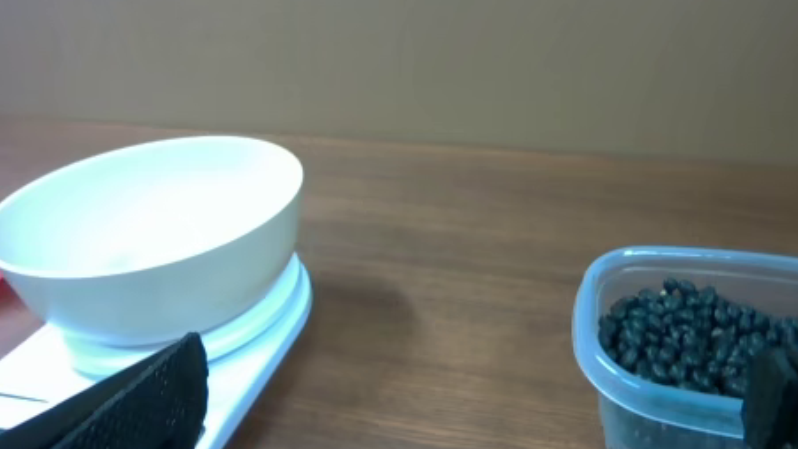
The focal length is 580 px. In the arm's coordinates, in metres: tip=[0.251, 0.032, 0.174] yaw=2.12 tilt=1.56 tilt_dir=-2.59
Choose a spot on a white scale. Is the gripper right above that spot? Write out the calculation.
White scale: pixel (53, 366)
Spot straight below the gripper: below the picture
Gap right in the picture ≈ -0.243 m
Gap up in the picture ≈ 0.165 m
Picture right, in the arm's axes = (cos(yaw), sin(yaw)) = (cos(2.12), sin(2.12)) = (-0.522, 0.853)
Picture up, in the arm's axes = (-sin(yaw), cos(yaw)) = (-0.853, -0.522)
Move = gap right × picture right + gap up × picture up = -0.243 × (-0.522, 0.853) + 0.165 × (-0.853, -0.522) = (-0.014, -0.293) m
Goal = tip + move = (0.251, 0.032) + (-0.014, -0.293) = (0.237, -0.261) m
Length of the move = √((-0.014)² + (-0.293)²) = 0.293 m
Lined up (within 0.02 m)? 0.293 ≥ 0.02, so no
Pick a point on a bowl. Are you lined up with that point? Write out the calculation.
Bowl: pixel (140, 244)
Spot straight below the gripper: below the picture
Gap right in the picture ≈ -0.238 m
Gap up in the picture ≈ 0.255 m
Picture right, in the arm's axes = (cos(yaw), sin(yaw)) = (cos(2.12), sin(2.12)) = (-0.522, 0.853)
Picture up, in the arm's axes = (-sin(yaw), cos(yaw)) = (-0.853, -0.522)
Move = gap right × picture right + gap up × picture up = -0.238 × (-0.522, 0.853) + 0.255 × (-0.853, -0.522) = (-0.093, -0.336) m
Goal = tip + move = (0.251, 0.032) + (-0.093, -0.336) = (0.158, -0.304) m
Length of the move = √((-0.093)² + (-0.336)²) = 0.349 m
Lined up (within 0.02 m)? 0.349 ≥ 0.02, so no
